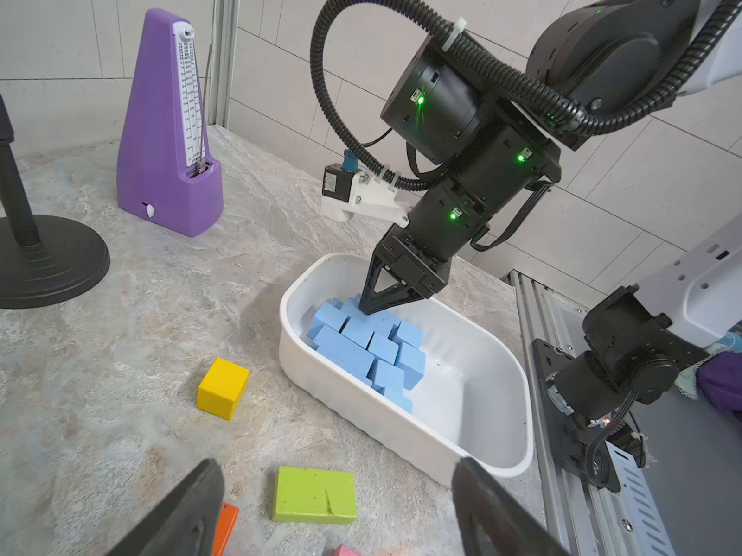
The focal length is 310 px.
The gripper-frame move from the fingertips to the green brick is 1.8cm left, 13.2cm down and 7.2cm forward.
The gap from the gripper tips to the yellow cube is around 16.8cm.
